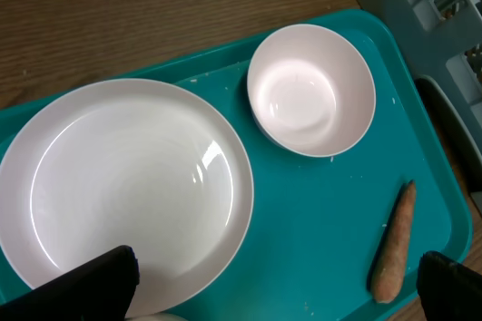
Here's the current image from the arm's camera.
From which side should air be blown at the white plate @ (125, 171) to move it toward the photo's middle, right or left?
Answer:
left
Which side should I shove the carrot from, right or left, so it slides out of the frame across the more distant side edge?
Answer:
right
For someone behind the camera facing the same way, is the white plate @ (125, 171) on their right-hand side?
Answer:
no
